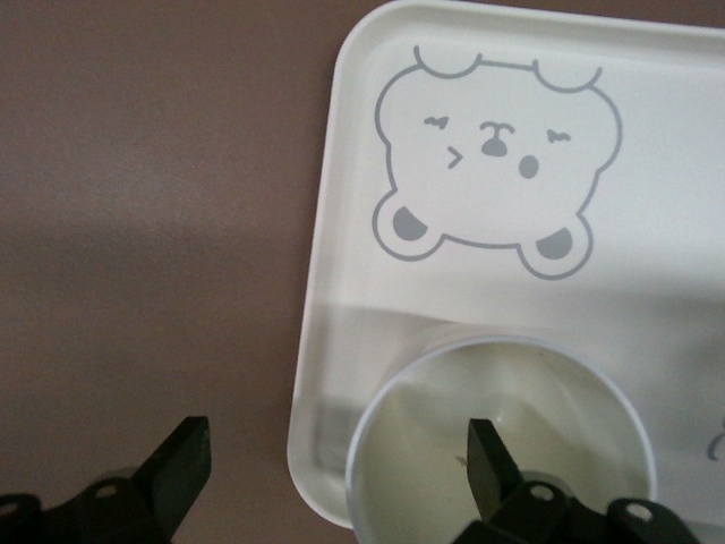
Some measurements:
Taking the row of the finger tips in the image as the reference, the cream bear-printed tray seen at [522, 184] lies above it.
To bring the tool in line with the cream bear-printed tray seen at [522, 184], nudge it right.
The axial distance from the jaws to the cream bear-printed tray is 32 millimeters.
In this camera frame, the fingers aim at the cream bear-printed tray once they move up.
